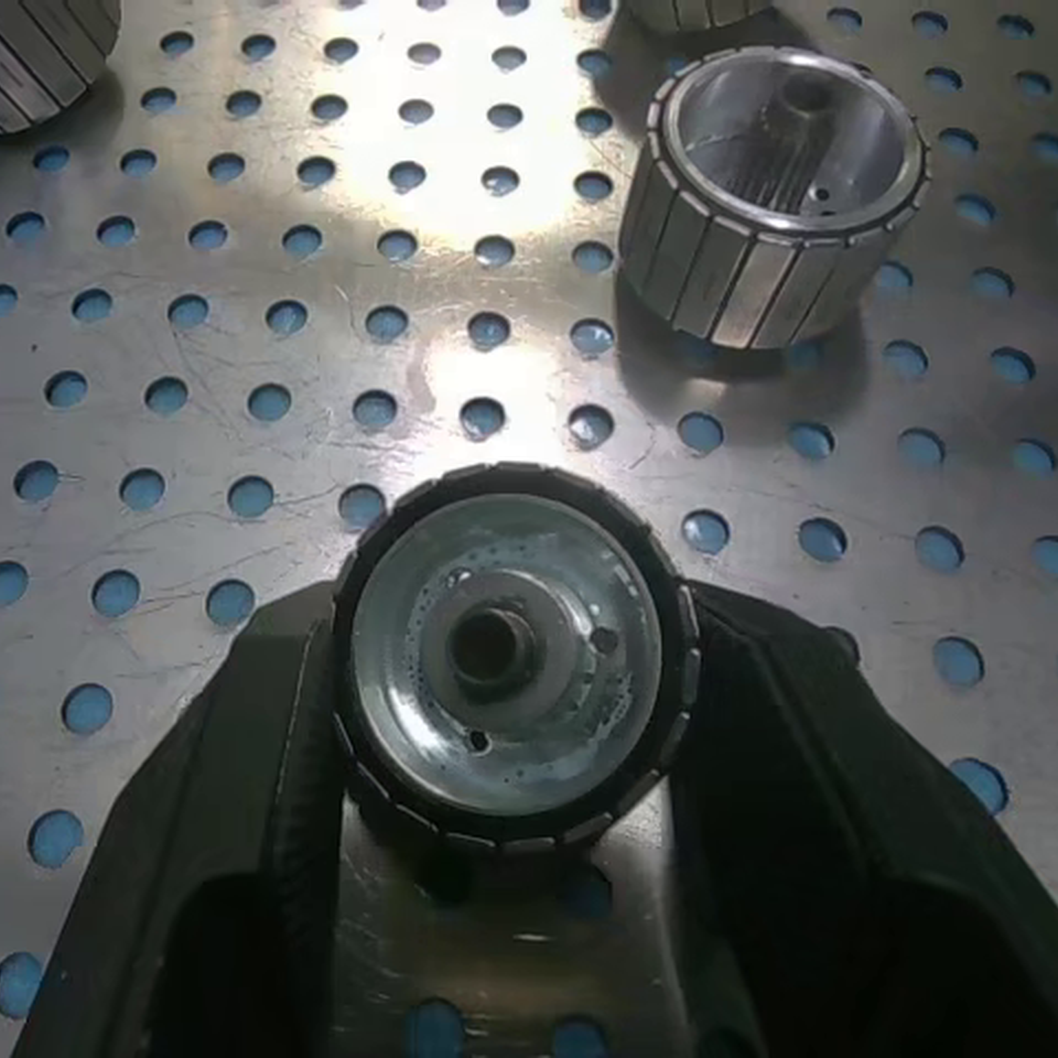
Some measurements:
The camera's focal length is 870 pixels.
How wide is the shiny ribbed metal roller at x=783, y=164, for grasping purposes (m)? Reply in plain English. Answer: For the shiny ribbed metal roller at x=783, y=164, the width is 0.033 m.
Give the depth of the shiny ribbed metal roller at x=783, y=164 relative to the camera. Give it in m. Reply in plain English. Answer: From the viewpoint of this photo, the shiny ribbed metal roller at x=783, y=164 is 0.119 m away.
